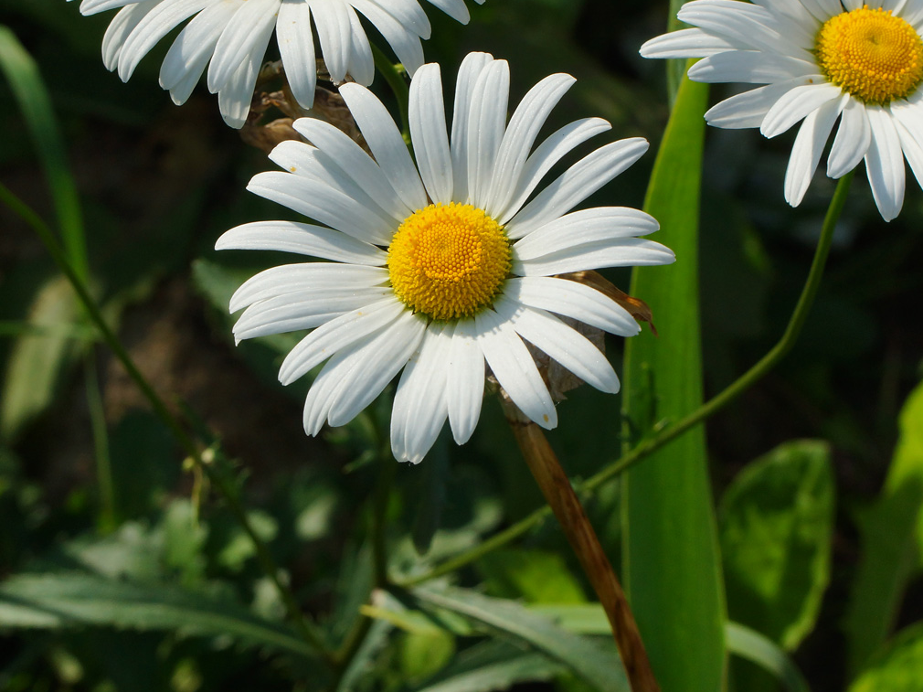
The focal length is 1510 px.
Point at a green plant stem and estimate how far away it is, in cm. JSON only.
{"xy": [685, 420], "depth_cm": 18.3}
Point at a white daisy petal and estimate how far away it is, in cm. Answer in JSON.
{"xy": [302, 241], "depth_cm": 16.8}
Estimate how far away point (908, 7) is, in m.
0.18
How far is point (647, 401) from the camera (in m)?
0.20
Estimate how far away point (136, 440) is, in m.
0.27
